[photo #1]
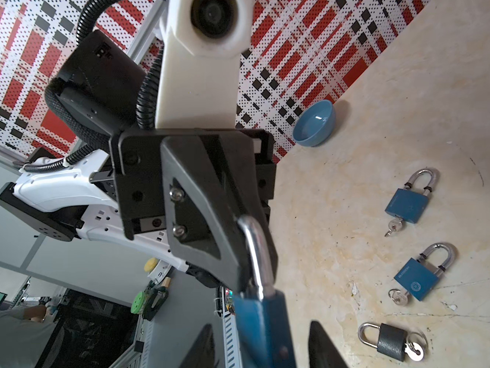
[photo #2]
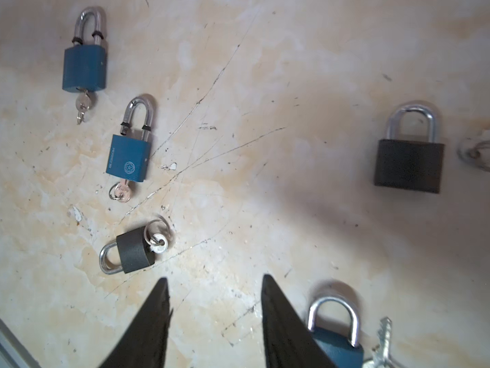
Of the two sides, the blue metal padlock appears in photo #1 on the right.
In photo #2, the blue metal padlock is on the left.
